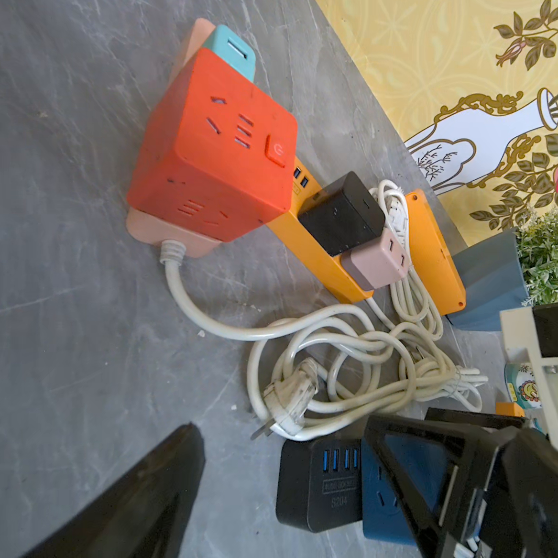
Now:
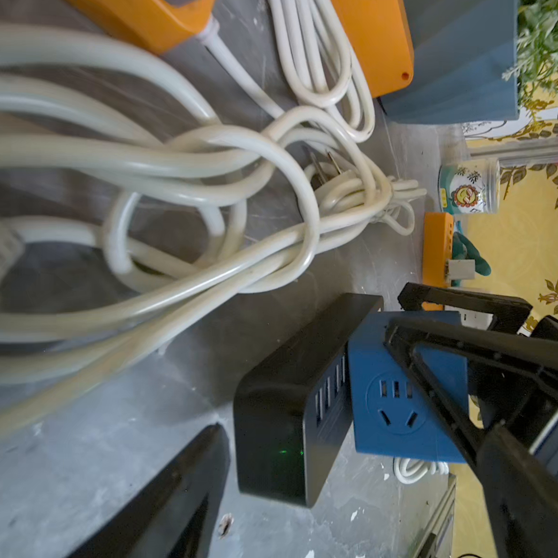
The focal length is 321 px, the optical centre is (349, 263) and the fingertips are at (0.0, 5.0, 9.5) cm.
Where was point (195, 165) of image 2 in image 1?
[366, 345]
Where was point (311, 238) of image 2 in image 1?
[411, 387]
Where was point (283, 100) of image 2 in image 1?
[394, 320]
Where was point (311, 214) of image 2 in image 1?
[411, 373]
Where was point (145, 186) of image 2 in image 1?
[349, 351]
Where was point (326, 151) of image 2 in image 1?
[415, 346]
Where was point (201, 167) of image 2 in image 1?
[368, 346]
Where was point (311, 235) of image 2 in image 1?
[411, 385]
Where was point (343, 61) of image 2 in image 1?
[423, 300]
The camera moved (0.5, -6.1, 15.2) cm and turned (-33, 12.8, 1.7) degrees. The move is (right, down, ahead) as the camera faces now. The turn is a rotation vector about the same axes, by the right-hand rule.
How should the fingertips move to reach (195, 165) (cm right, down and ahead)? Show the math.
In image 1: (366, 345)
Lens distortion: small
Corrected for the turn = (366, 345) rotated by (33, -12.8, -1.7) degrees = (291, 154)
Disparity in x = 291 - 195 = 96 px
Pixels from centre = 291 - 349 = -58 px
Depth = (focal length * move right - pixels from centre * move ahead) / disparity = (321 * 0.5 - (-58) * 15.2) / 96 = (160.5 - (-881.6)) / 96 = 1042.1 / 96 = 10.9 cm
Right of the camera: about -5.2 cm
Down from the camera: about -3.1 cm
From the fingertips = (right, down, depth) - fingertips = (-5.2, -3.1, 10.9) - (0.0, 5.0, 9.5) = (-5.2, -8.1, 1.4) cm
Would closing now pinch that exact spot? no
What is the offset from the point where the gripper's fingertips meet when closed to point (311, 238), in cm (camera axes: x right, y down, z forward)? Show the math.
In image 1: (411, 387)
Lens distortion: small, but non-square pixels can throw off triangulation
Estimated depth: about 14.4 cm
Right of the camera = (x - centre x) * depth / focal length = (311 - 349) * 14.4 / 321 = -1.7 cm
Down from the camera = (y - centre y) * depth / focal length = (238 - 263) * 14.4 / 321 = -1.1 cm
From the fingertips = (right, down, depth) - fingertips = (-1.7, -1.1, 14.4) - (0.0, 5.0, 9.5) = (-1.7, -6.1, 4.9) cm
Would closing now pinch that exact spot? no
